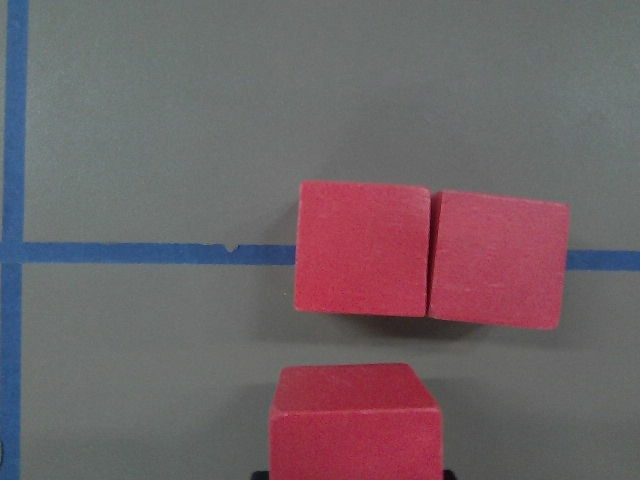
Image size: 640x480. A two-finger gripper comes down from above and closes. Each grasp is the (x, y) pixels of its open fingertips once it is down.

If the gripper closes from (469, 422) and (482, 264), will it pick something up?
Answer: No

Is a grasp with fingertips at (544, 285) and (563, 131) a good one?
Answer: No

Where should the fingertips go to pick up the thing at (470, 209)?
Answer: [[408, 333], [420, 172]]

